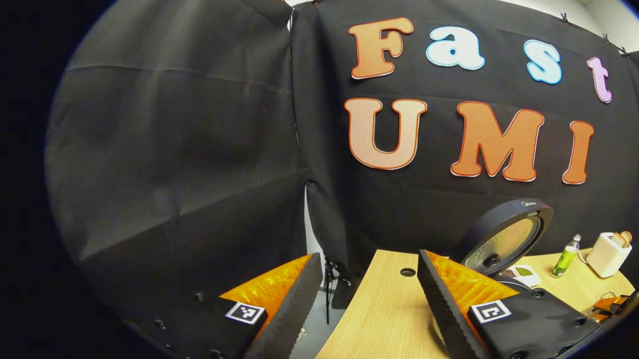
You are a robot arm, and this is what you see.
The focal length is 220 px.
Depth of the point at column 414, row 151 from the viewer in centimetres?
The distance from the camera to the point at column 414, row 151 is 75.0cm.
Tell me the distance from the viewpoint to the rice cooker lid located at column 505, row 236. Give it in centimetres.
The camera is separated from the rice cooker lid located at column 505, row 236 by 29.0cm.
How far is the point at column 454, row 266 located from the rice cooker lid located at column 505, row 236 in centimetres?
The vector from the point at column 454, row 266 to the rice cooker lid located at column 505, row 236 has a length of 32.9cm.
